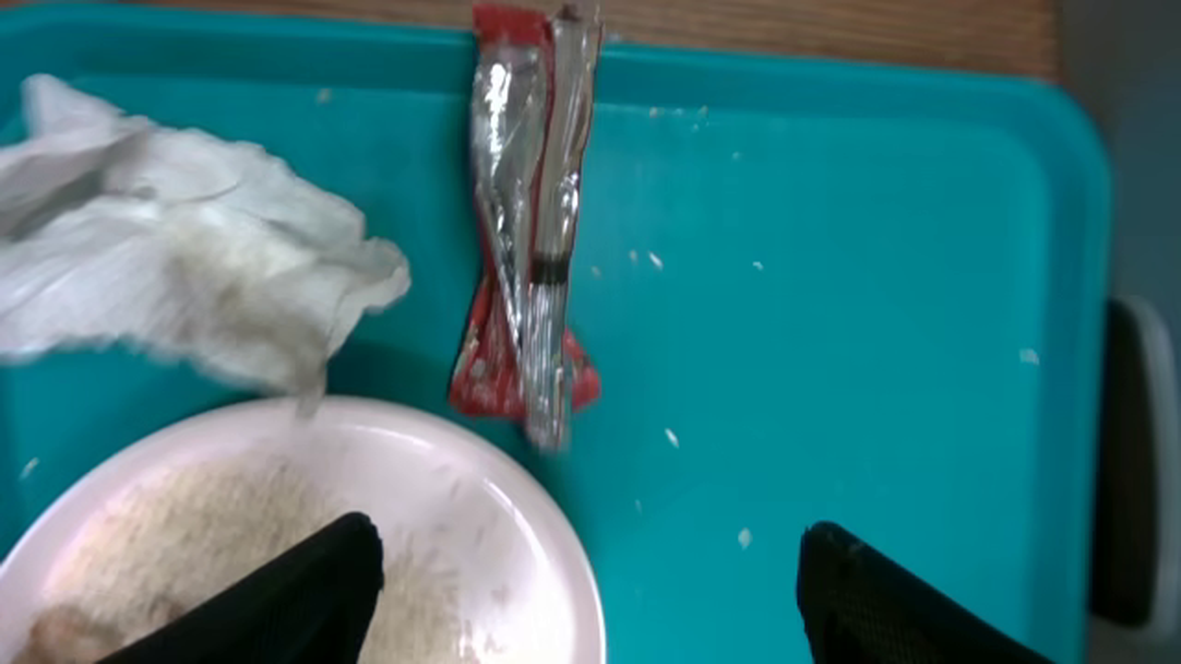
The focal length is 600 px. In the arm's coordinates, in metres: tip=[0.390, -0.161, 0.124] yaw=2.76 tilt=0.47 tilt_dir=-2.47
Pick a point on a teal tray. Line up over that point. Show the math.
Teal tray: at (862, 203)
Spot straight below the gripper: (510, 419)
Gap right in the picture ≈ 0.140 m
Gap up in the picture ≈ 0.080 m
Picture right, in the arm's axes = (cos(yaw), sin(yaw)) = (cos(2.76), sin(2.76)) = (-0.928, 0.372)
Picture up, in the arm's axes = (-sin(yaw), cos(yaw)) = (-0.372, -0.928)
Move = gap right * picture right + gap up * picture up = 0.140 * (-0.928, 0.372) + 0.080 * (-0.372, -0.928) = (-0.160, -0.022) m
New position = tip + move = (0.390, -0.161) + (-0.160, -0.022) = (0.230, -0.183) m
Distance to move = sqrt((-0.160)^2 + (-0.022)^2) = 0.162 m
Lined up before moving (within 0.02 m)? 0.162 >= 0.02, so no
